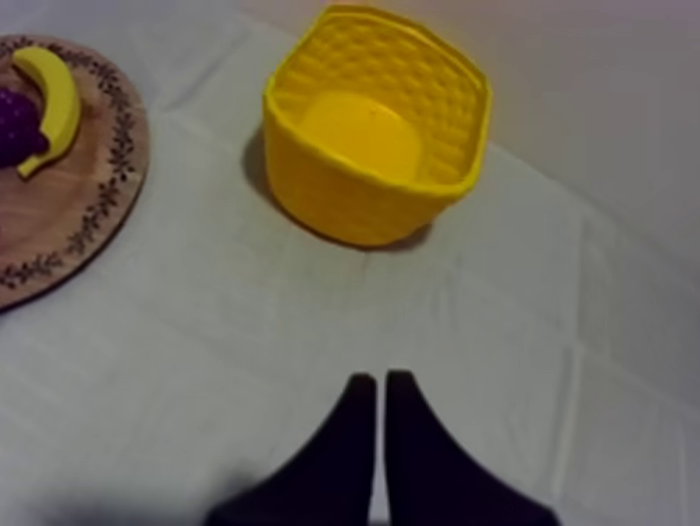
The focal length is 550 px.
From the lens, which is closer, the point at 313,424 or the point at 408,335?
the point at 313,424

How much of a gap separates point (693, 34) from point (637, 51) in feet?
0.216

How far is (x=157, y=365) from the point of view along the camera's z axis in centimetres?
36.2

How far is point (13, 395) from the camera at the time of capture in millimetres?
312

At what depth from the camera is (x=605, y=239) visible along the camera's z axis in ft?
1.981

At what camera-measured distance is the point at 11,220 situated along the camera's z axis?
370mm

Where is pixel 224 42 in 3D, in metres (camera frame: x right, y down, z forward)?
(-0.142, -0.241, 0.553)

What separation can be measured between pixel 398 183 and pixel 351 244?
4.25 inches

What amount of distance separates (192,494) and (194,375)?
84 millimetres

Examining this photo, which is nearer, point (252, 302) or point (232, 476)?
point (232, 476)

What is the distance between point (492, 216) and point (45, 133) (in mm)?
436

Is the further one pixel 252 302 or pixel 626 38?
pixel 626 38

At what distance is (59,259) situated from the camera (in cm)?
36.1

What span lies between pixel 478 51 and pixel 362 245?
0.264 metres

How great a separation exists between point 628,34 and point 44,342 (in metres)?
0.596

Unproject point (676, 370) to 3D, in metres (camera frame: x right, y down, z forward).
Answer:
(0.375, 0.125, 0.537)

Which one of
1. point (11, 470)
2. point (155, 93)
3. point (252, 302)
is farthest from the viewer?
point (155, 93)

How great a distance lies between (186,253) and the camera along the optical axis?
16.26 inches

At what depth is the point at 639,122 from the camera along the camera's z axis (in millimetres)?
535

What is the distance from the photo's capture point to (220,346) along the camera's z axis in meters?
0.386

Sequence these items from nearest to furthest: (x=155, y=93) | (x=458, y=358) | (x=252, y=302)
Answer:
(x=252, y=302)
(x=458, y=358)
(x=155, y=93)

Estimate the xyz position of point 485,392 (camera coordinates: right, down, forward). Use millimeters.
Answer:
(113, 110, 441)

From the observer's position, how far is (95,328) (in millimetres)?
359
